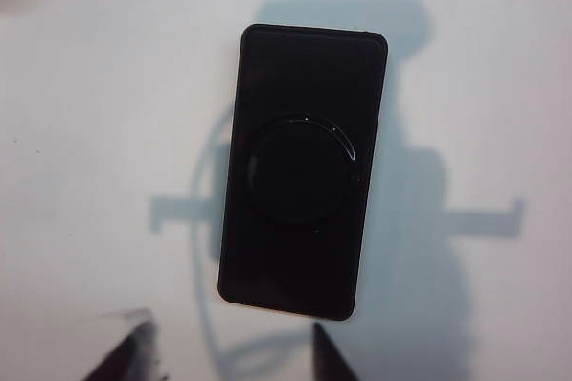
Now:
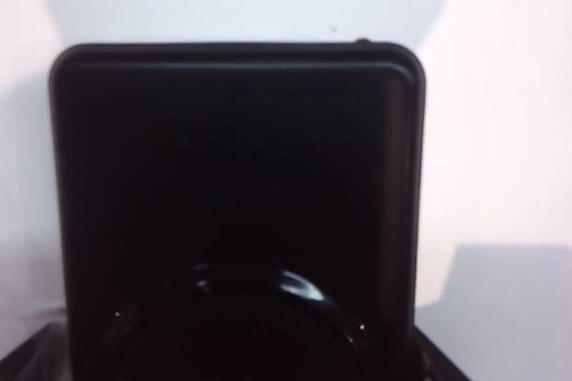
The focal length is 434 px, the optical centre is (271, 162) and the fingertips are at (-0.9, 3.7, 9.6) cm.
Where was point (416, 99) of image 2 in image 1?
[382, 54]
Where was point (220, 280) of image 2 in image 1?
[297, 118]
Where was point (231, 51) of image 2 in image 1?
[311, 29]
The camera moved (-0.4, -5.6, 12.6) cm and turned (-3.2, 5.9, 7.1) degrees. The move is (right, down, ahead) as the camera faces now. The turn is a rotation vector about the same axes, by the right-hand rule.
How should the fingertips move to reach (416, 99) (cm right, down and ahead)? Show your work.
In image 1: (382, 54)
Lens distortion: small
With the camera's turn undone = (382, 54) rotated by (3.2, -5.9, -7.1) degrees = (321, 20)
Shift in x = 321 - 416 = -95 px
Pixels from centre = 321 - 271 = 50 px
Depth = (focal length · move right - pixels from centre · move ahead) / shift = (434 · (-0.4) - 50 · 12.6) / (-95) = (-173.6 - 630) / (-95) = -803.6 / (-95) = 8.5 cm
Right of the camera = (x - centre x) · depth / focal length = (416 - 271) · 8.5 / 434 = 2.8 cm
Down from the camera = (y - centre y) · depth / focal length = (99 - 162) · 8.5 / 434 = -1.2 cm
From the fingertips = (right, down, depth) - fingertips = (2.8, -1.2, 8.5) - (-0.9, 3.7, 9.6) = (3.7, -4.9, -1.1) cm
Would closing now pinch that exact spot? no
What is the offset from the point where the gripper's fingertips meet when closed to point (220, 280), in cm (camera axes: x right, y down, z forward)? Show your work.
In image 1: (297, 118)
Lens distortion: small
With the camera's turn undone = (297, 118) rotated by (3.2, -5.9, -7.1) degrees = (245, 93)
Shift in y = 93 - 280 = -187 px
Pixels from centre = 93 - 162 = -69 px
Depth = (focal length · move down - pixels from centre · move ahead) / shift = (434 · (-5.6) - (-69) · 12.6) / (-187) = (-2430.4 - (-869.4)) / (-187) = -1561 / (-187) = 8.3 cm
Right of the camera = (x - centre x) · depth / focal length = (220 - 271) · 8.3 / 434 = -1.0 cm
Down from the camera = (y - centre y) · depth / focal length = (280 - 162) · 8.3 / 434 = 2.3 cm
From the fingertips = (right, down, depth) - fingertips = (-1.0, 2.3, 8.3) - (-0.9, 3.7, 9.6) = (-0.1, -1.4, -1.3) cm
Would closing now pinch that exact spot? no
